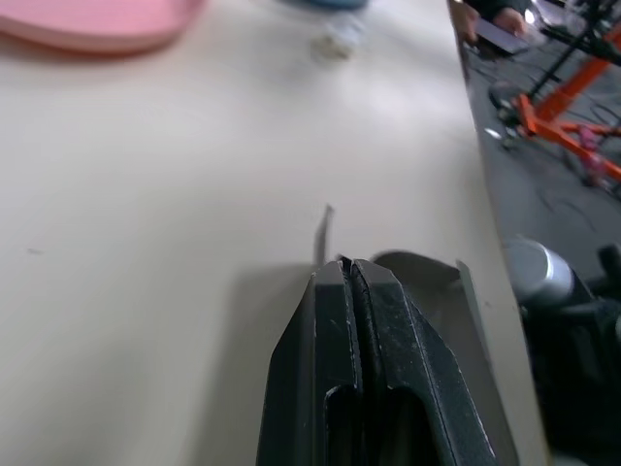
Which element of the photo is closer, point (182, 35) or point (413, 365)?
point (413, 365)

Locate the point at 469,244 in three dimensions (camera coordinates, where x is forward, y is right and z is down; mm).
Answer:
(269, 109, 8)

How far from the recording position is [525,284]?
413mm

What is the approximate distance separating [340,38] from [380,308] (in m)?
0.340

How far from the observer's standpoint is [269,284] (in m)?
0.199

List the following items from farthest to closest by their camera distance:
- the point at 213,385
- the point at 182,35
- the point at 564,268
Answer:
the point at 564,268
the point at 182,35
the point at 213,385

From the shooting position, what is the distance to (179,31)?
296 millimetres

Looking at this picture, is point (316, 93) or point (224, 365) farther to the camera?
point (316, 93)

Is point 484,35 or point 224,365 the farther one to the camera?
point 484,35

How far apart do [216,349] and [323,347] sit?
12.3 cm

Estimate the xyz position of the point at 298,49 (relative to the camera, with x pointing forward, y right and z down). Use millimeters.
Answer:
(346, -15, -168)

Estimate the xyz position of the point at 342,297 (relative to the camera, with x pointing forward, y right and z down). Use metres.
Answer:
(0.073, 0.005, 0.012)

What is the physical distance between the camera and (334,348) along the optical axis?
0.062 m

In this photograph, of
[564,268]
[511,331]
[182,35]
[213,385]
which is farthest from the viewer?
[564,268]

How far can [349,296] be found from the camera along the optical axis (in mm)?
76

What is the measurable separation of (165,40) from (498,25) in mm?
795

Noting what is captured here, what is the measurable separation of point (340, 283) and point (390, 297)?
0.011m

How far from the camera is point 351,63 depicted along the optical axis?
0.360 metres

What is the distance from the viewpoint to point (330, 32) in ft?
1.162

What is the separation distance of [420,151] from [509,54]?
632 millimetres

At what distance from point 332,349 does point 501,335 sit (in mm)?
206

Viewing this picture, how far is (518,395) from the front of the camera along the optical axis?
0.210 meters

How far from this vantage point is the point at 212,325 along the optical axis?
0.582 ft
